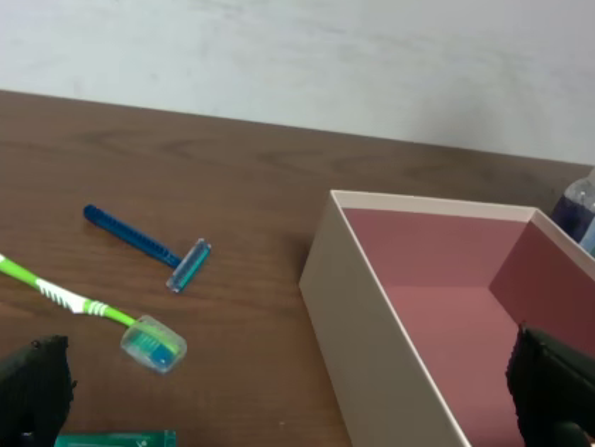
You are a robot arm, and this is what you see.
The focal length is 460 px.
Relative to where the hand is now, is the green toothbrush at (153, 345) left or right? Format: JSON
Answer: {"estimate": "left"}
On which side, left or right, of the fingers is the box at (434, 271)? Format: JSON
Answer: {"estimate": "right"}
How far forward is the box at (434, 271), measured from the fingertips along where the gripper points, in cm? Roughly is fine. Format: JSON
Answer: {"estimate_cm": 27}
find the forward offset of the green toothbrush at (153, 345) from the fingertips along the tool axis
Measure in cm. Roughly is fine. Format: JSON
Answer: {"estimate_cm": 15}
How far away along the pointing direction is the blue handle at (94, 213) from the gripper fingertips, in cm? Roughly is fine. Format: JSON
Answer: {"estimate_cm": 26}
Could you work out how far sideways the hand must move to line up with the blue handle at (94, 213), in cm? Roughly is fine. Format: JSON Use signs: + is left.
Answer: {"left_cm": 16}
